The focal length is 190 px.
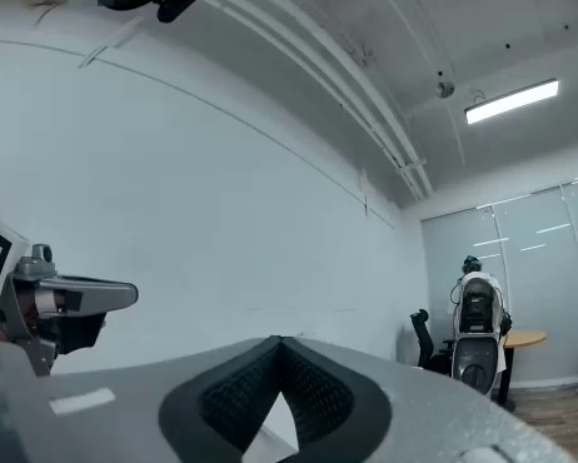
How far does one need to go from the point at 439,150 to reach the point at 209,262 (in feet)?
11.313

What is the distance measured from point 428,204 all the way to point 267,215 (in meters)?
2.625

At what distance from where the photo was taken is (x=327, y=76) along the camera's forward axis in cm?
128.4

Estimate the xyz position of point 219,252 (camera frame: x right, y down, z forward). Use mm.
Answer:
(-316, 91, 823)

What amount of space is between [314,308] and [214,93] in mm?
1496

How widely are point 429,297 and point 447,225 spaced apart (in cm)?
100.8

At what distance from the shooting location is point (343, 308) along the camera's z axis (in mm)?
1298

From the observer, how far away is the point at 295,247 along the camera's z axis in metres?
1.134

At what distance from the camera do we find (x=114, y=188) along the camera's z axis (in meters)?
0.583

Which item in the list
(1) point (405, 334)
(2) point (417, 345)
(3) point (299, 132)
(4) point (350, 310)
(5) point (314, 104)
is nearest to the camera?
(4) point (350, 310)

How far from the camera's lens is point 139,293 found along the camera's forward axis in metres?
0.566

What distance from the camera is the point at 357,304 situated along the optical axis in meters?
1.425

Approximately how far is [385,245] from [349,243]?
79.5 cm

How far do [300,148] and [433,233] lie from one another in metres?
2.248

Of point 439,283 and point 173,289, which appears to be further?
point 439,283

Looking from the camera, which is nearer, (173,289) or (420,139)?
(173,289)

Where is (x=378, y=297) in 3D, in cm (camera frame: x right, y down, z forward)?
(88.2, 63.0, 169.1)

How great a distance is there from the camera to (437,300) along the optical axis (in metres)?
2.055

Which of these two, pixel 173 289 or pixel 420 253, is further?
pixel 420 253

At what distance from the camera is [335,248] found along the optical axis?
1391 mm

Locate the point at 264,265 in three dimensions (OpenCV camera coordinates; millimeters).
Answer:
(-126, 178, 960)

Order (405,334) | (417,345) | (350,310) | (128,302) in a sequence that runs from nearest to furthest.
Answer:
(128,302) < (350,310) < (405,334) < (417,345)

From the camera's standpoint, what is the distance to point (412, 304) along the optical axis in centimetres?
224.7
